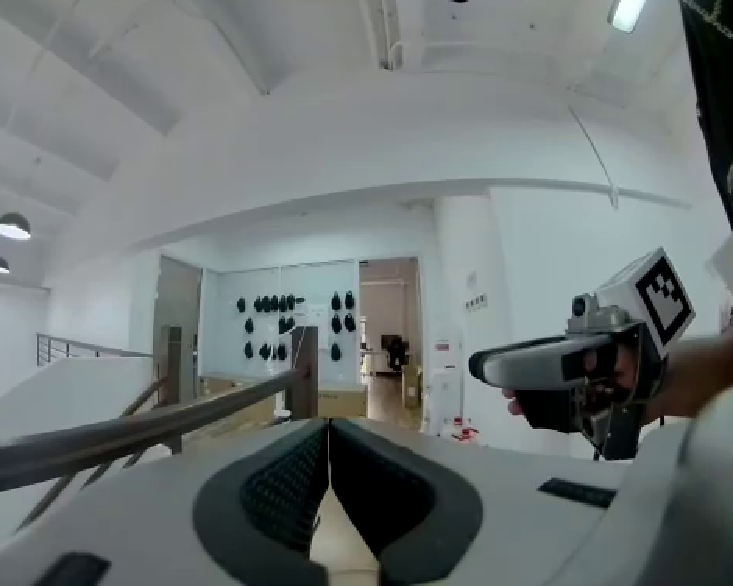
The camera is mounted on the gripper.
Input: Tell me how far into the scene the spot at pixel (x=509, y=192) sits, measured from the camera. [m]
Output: 1.38 metres.
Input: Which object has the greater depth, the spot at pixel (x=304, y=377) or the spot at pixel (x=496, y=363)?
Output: The spot at pixel (x=304, y=377).
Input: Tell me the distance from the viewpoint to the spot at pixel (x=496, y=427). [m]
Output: 1.34 metres.
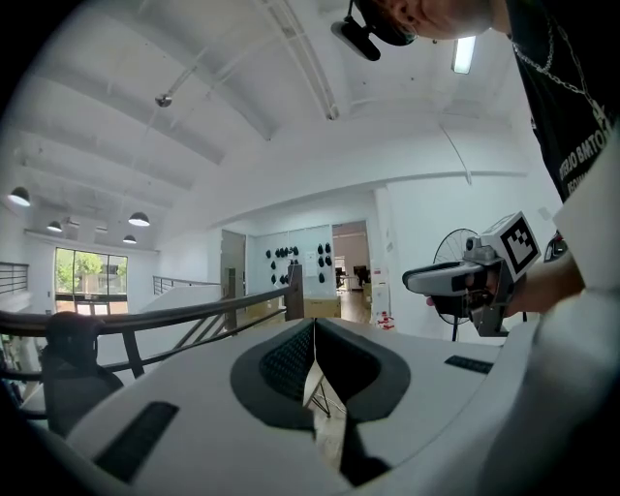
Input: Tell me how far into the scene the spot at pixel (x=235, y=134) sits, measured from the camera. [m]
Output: 2.16 metres.
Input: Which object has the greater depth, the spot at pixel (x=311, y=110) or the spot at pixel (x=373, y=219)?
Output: The spot at pixel (x=373, y=219).
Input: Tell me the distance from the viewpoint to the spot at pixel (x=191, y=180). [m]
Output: 3.11 metres.
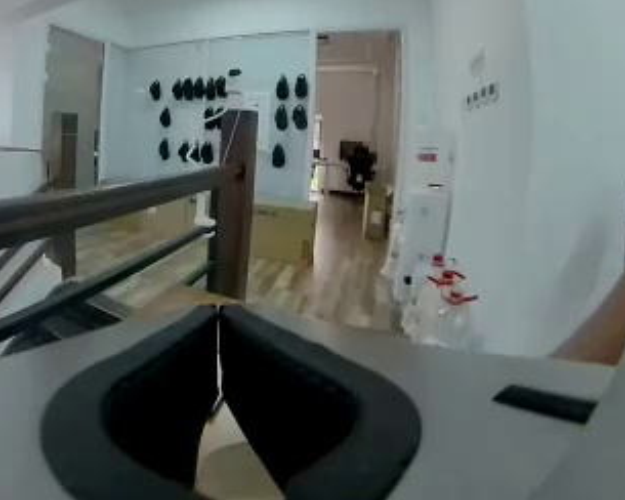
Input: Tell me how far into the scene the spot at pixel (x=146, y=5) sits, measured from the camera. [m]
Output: 2.66 metres.
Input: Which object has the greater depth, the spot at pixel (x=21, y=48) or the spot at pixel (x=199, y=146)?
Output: The spot at pixel (x=199, y=146).
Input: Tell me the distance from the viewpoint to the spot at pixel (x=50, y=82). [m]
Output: 2.05 metres.
